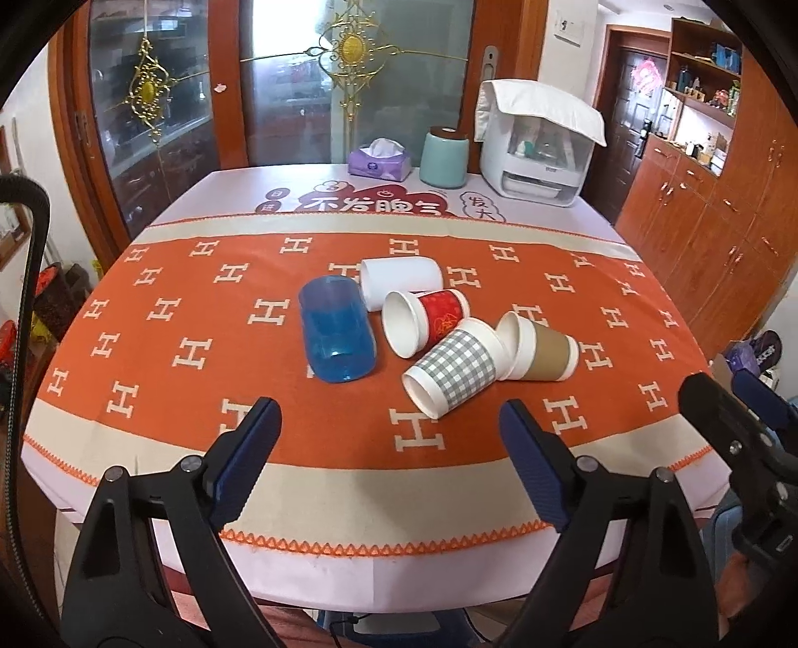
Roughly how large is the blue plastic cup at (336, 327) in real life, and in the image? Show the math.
Real size ≈ 11.6 cm
Edge pixels: (328, 276), (346, 381)
Apparent size = √((346 - 328)² + (381 - 276)²) = 107 px
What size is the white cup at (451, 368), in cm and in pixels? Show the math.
Real size ≈ 10.4 cm
Edge pixels: (409, 396), (498, 338)
Apparent size = √((498 - 409)² + (396 - 338)²) = 106 px
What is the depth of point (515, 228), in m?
0.58
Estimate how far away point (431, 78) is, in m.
0.64
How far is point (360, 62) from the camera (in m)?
0.59
